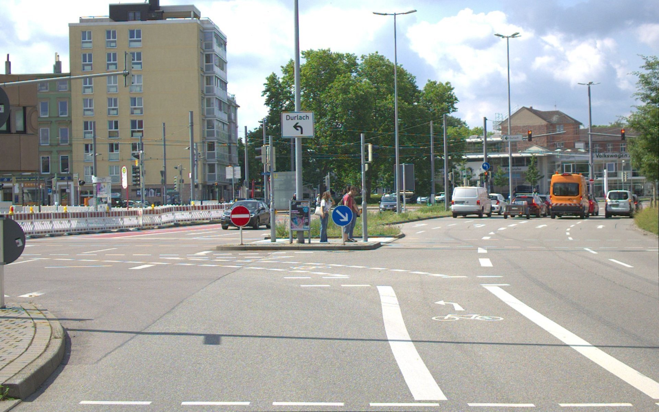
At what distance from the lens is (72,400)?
29.1ft

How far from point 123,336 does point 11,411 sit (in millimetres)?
4618

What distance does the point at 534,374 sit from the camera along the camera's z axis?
1049cm

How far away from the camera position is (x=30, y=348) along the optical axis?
1104cm

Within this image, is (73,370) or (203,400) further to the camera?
(73,370)

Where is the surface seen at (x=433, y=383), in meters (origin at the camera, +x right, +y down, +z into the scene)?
(0.89, 1.51, 9.86)

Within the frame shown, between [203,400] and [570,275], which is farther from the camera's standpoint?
[570,275]

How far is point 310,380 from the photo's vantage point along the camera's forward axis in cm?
989

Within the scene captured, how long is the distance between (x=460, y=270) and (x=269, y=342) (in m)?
12.1

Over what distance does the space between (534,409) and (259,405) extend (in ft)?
6.68

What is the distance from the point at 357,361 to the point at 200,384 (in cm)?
196

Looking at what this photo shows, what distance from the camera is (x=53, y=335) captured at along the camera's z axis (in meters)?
12.1

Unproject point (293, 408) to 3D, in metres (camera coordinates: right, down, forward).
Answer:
(-0.25, 1.51, 8.65)

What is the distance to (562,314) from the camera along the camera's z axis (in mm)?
15655

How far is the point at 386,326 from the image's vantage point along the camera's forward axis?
14147 mm

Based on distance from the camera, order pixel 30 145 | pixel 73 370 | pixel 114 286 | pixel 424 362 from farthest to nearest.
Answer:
pixel 30 145
pixel 114 286
pixel 424 362
pixel 73 370

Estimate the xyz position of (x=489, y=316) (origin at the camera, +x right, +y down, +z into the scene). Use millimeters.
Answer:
(2105, 1481, 15288)

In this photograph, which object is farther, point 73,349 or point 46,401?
point 73,349

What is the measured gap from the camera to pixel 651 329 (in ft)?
45.8

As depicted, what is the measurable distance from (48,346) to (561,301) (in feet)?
28.8

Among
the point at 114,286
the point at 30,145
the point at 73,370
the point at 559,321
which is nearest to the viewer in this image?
the point at 73,370

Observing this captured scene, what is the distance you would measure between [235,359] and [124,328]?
2.93 m

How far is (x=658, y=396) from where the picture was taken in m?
9.22
